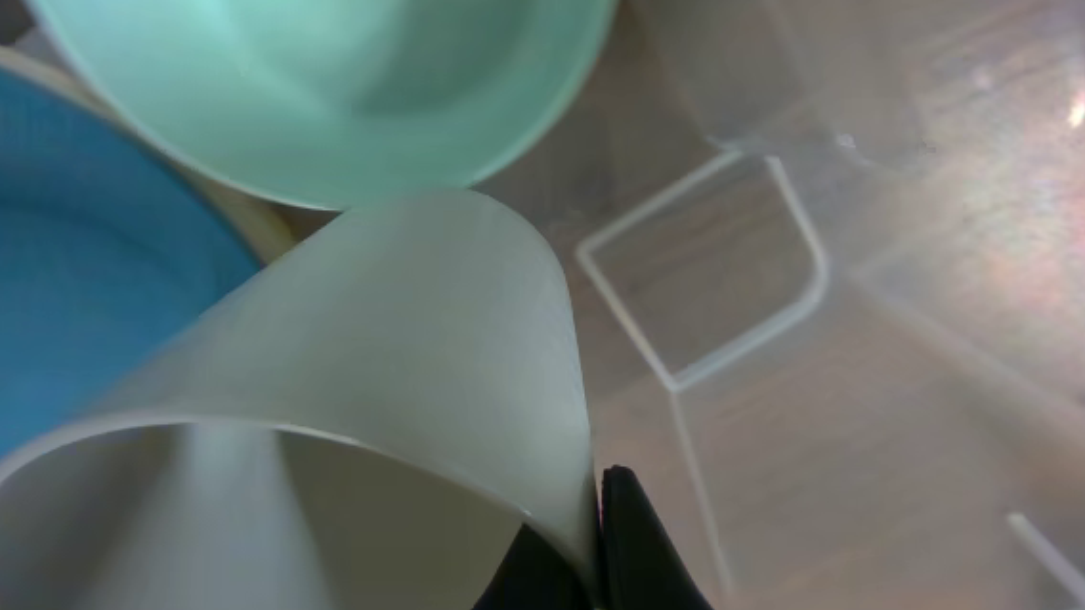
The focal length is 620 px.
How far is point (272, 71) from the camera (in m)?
0.17
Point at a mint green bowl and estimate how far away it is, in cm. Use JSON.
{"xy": [342, 67], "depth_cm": 17.3}
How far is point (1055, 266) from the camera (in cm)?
24.4
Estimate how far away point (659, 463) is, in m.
0.26
